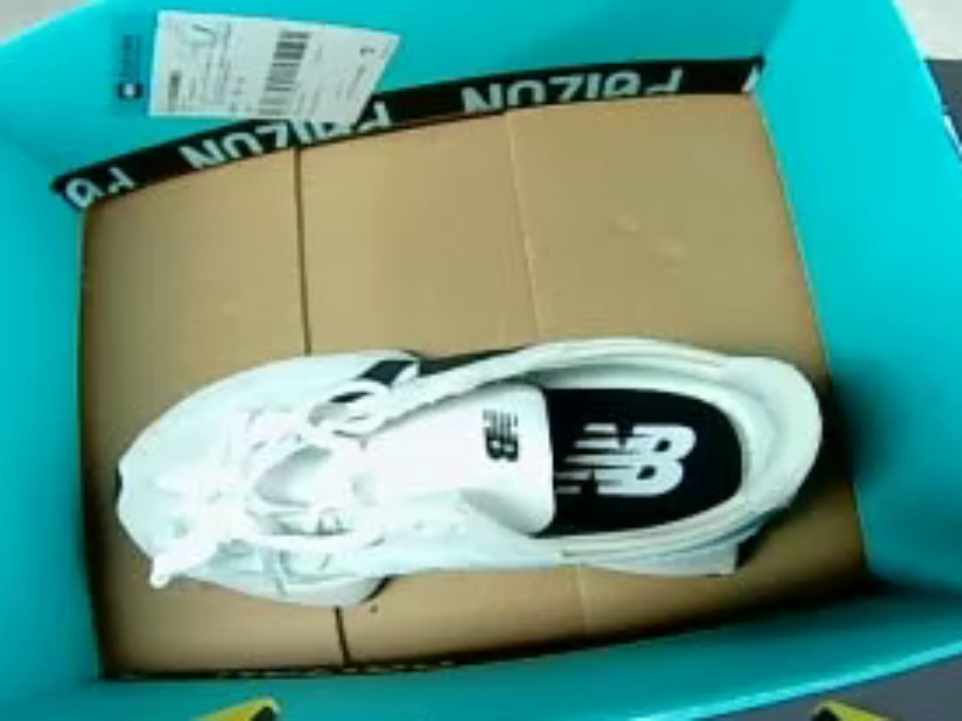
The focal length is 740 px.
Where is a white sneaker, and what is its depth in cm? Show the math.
Location: (306, 477)
Opposite edges: (459, 358), (477, 568)
Size in the image = √((477 − 459)² + (568 − 358)²) = 211 px
True size ≈ 7.3 cm
Depth = focal length × true size ÷ size in the image = 740 × 7.3 ÷ 211 = 25.6 cm
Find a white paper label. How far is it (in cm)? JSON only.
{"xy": [222, 61], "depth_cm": 27.2}
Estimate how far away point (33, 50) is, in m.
0.222
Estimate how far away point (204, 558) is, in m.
0.240
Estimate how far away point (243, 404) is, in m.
0.285
